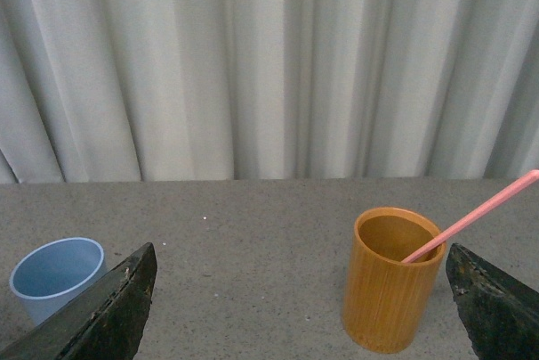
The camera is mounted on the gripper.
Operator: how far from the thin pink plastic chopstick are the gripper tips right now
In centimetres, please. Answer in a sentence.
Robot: Right now, the thin pink plastic chopstick is 26.2cm from the gripper tips.
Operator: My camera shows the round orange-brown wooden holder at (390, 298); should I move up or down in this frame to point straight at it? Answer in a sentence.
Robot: To line up on the round orange-brown wooden holder, the camera view shows the gripper should go down.
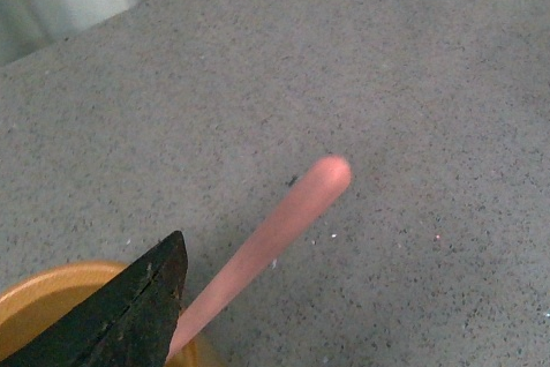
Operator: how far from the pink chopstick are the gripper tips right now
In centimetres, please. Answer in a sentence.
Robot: Right now, the pink chopstick is 2.5cm from the gripper tips.
